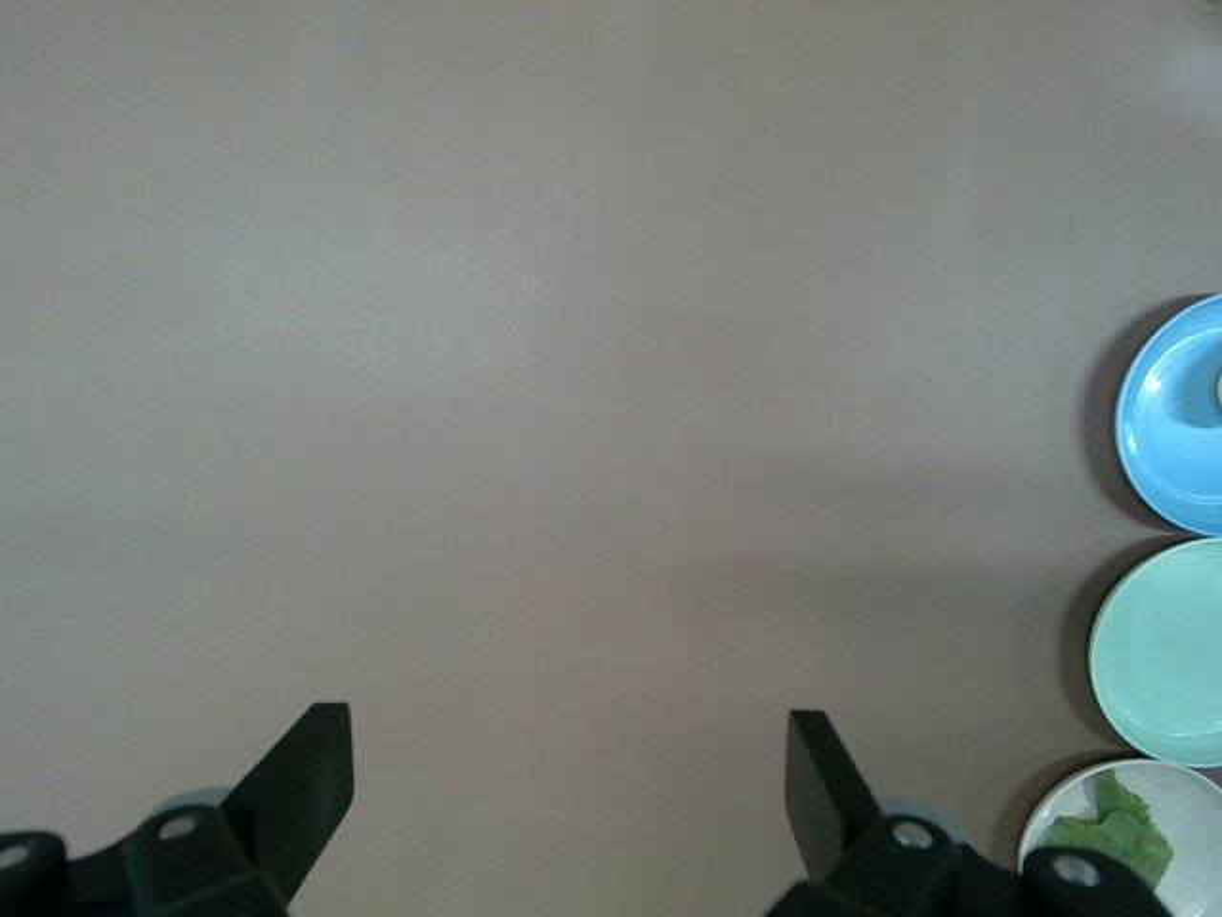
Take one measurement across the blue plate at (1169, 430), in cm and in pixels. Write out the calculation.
True size ≈ 15.9 cm
Edges: (1167, 321), (1167, 520)
Size in the image = 520 − 321 = 199 px
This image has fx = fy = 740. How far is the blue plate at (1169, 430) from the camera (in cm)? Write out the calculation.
Distance = focal length × true size ÷ size in the image = 740 × 15.9 ÷ 199 = 59.1 cm
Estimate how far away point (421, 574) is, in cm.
62.9
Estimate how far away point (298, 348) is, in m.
0.608
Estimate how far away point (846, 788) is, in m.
0.118
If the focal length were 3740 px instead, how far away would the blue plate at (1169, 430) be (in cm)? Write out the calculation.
Distance = focal length × true size ÷ size in the image = 3740 × 15.9 ÷ 199 = 298.8 cm
